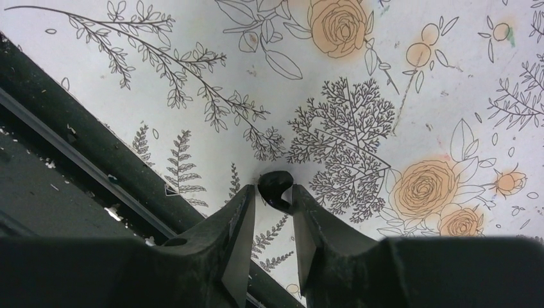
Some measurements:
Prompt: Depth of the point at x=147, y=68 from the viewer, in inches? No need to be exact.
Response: Depth: 5 in.

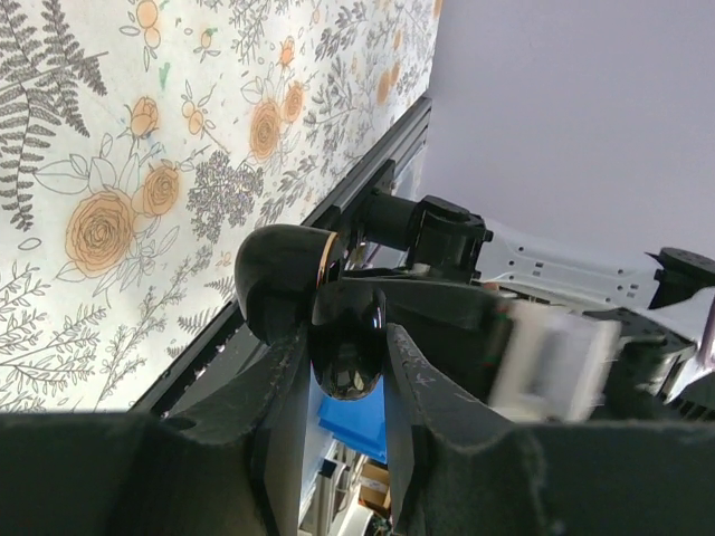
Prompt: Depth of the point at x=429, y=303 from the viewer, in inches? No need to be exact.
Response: Depth: 10 in.

